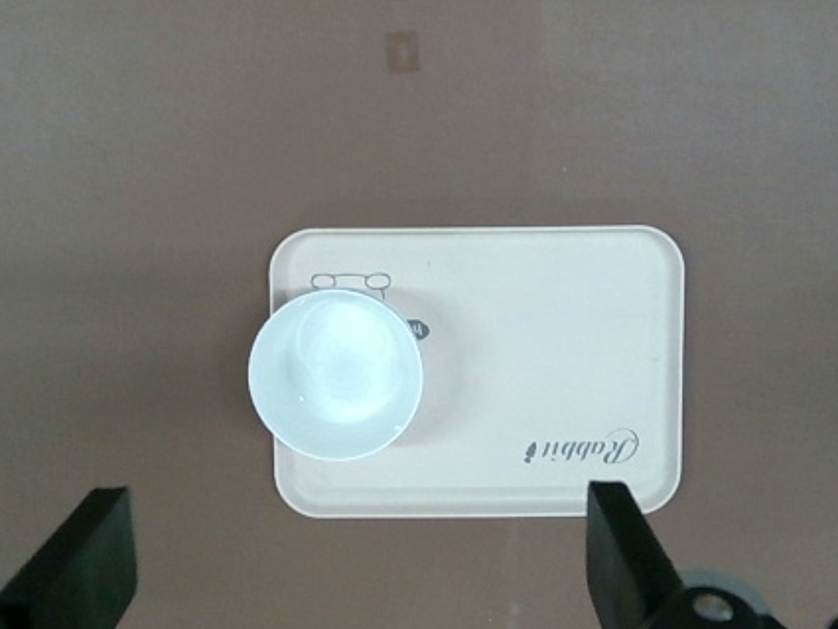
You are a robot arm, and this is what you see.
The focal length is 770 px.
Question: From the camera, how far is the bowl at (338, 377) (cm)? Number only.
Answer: 56.0

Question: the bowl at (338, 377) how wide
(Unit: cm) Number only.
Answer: 12.0

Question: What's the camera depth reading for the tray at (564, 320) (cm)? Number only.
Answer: 57.1

